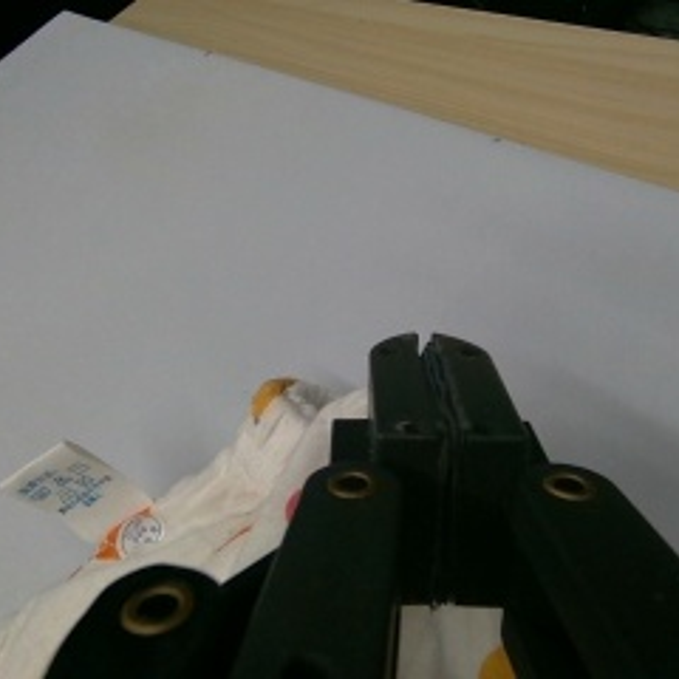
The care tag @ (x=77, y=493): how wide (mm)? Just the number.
17
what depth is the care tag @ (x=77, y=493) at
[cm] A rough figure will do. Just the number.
15
